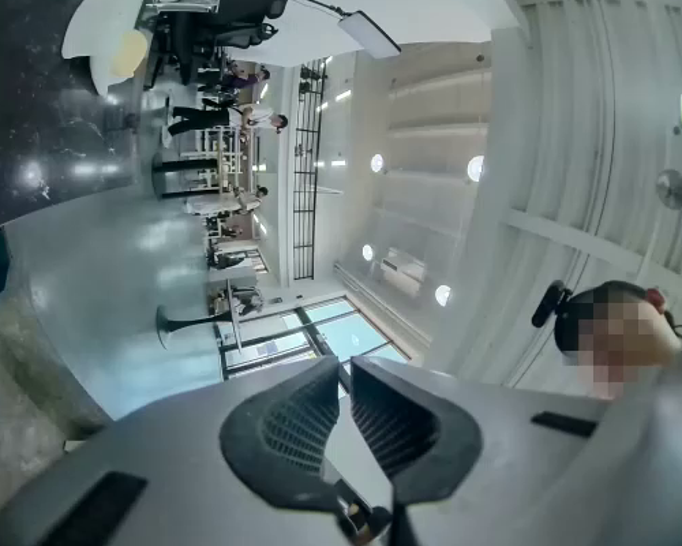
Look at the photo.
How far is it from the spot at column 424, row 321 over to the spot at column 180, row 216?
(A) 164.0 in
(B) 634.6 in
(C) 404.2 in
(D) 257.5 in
D
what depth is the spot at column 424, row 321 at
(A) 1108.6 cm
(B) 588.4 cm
B
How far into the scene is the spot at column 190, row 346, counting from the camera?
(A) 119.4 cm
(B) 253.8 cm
B
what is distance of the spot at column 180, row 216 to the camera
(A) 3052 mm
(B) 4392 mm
A
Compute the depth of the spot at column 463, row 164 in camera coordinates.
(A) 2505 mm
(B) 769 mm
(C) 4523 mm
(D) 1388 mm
C
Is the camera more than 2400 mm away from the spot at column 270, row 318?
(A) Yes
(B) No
A
